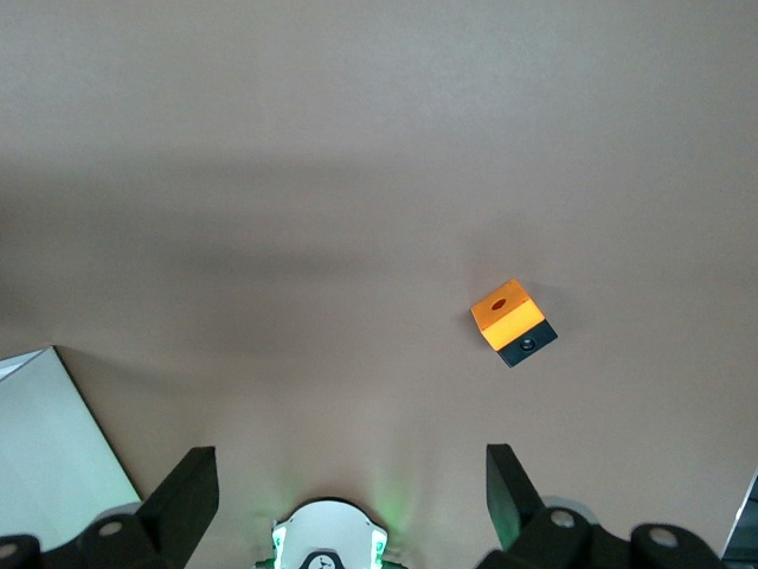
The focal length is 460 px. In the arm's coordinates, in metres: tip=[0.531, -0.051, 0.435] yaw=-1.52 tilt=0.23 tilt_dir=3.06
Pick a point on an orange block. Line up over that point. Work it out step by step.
Orange block: pixel (513, 321)
Where the gripper would land: (379, 216)
Gap right in the image ≈ 0.158 m
Gap up in the image ≈ -0.114 m
Image right, in the arm's axes = (cos(yaw), sin(yaw)) = (cos(-1.52), sin(-1.52)) = (0.051, -0.999)
Image up, in the arm's axes = (-sin(yaw), cos(yaw)) = (0.999, 0.051)
Move = gap right × image right + gap up × image up = 0.158 × (0.051, -0.999) + (-0.114) × (0.999, 0.051) = (-0.106, -0.164) m
Target = tip + move = (0.531, -0.051) + (-0.106, -0.164) = (0.425, -0.215) m
Length of the move = √((-0.106)² + (-0.164)²) = 0.195 m
Lined up to begin with (within 0.02 m)? 0.195 ≥ 0.02, so no
